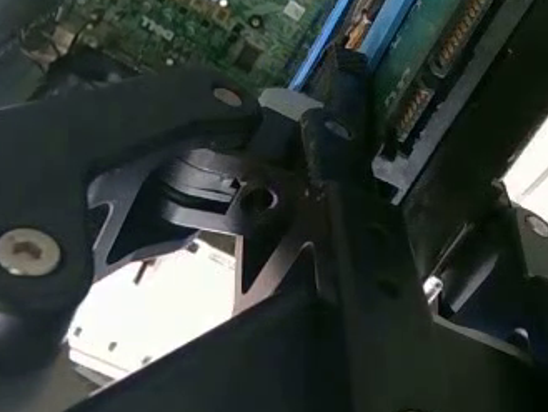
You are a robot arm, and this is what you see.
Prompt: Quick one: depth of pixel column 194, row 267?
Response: 68.0 cm

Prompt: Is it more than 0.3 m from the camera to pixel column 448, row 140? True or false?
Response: false

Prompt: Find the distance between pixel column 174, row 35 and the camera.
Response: 50.7 cm

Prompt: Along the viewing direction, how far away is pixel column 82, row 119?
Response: 9.2 cm

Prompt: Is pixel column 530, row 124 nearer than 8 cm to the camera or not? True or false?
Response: false

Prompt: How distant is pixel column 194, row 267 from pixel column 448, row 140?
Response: 57.7 cm

